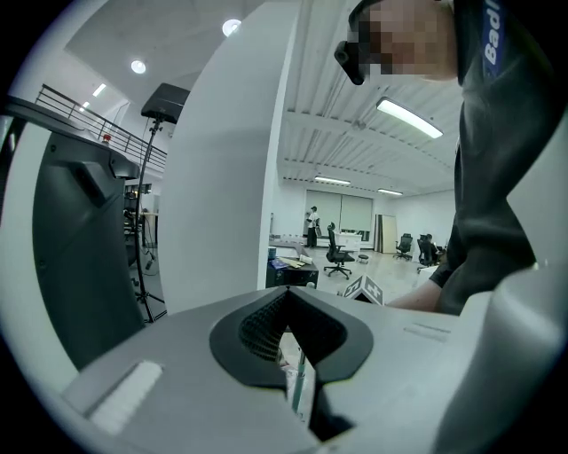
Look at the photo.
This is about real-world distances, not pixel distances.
Straight-line distance, pixel x=385, y=164 to pixel x=264, y=190: 4.016 m.
Pixel x=264, y=190 is at a depth of 0.241 m.
From the camera's viewpoint, the farther of pixel x=386, y=243 and pixel x=258, y=129 is pixel x=386, y=243.
Relative to the camera, pixel x=385, y=164 sits at a depth of 2.871 m.
From pixel x=374, y=197 to pixel x=215, y=149 it is 5.259 m.
